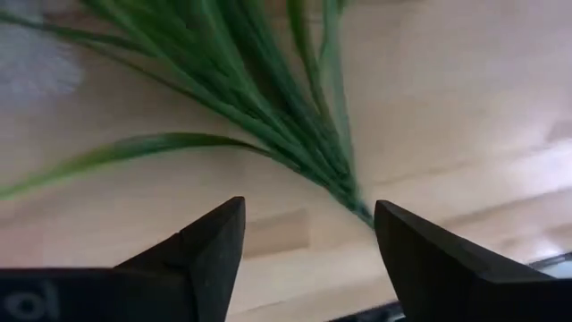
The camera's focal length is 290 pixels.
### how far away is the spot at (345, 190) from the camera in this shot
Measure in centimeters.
13.2 cm or so.

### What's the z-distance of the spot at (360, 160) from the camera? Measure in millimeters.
Its depth is about 127 mm.

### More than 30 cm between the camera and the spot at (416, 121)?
nope

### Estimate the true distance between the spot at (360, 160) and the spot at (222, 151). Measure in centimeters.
Approximately 6.0 cm.

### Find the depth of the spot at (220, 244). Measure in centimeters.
7.9 cm.

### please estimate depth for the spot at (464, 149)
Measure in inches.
Around 5.5 in.

